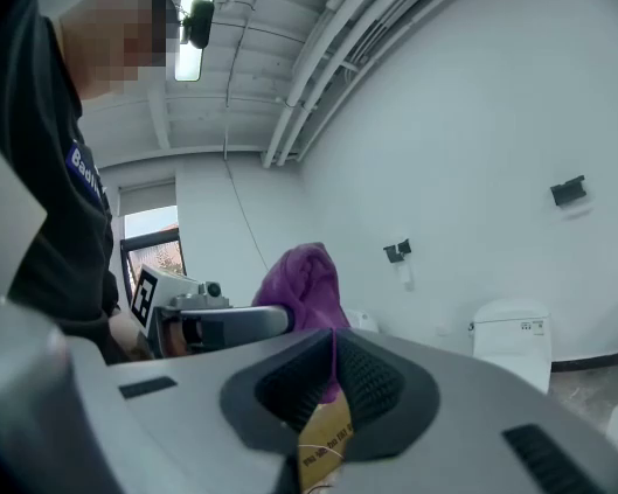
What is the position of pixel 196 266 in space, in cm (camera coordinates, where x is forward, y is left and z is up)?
(156.6, 107.1, -19.1)

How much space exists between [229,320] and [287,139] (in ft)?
6.67

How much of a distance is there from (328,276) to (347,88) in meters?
1.76

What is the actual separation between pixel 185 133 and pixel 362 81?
1.89 meters

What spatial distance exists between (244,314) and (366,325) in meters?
1.48

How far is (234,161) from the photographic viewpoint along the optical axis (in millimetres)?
1989

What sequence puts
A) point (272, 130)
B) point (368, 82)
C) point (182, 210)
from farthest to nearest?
point (272, 130) → point (182, 210) → point (368, 82)

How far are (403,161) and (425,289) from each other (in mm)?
945

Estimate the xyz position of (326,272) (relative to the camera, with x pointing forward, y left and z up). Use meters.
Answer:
(0.167, -0.017, -0.025)

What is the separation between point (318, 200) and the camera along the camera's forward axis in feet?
6.75

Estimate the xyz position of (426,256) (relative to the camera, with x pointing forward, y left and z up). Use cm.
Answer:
(105.9, -81.3, -7.0)

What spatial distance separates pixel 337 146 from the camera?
1599mm

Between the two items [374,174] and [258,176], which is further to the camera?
[258,176]

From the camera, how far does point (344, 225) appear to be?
1751 millimetres

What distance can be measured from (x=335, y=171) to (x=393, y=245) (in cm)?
98.6

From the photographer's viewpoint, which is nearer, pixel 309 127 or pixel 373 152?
pixel 373 152

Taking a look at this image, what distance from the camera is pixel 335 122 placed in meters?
1.54

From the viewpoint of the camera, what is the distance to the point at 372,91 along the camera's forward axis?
3.594ft

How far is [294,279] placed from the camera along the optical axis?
0.473 ft

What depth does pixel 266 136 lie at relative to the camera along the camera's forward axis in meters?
2.00

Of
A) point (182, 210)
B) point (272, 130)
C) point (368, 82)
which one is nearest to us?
point (368, 82)

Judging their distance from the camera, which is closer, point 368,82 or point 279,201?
point 368,82

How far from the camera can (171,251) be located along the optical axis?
1.78 m
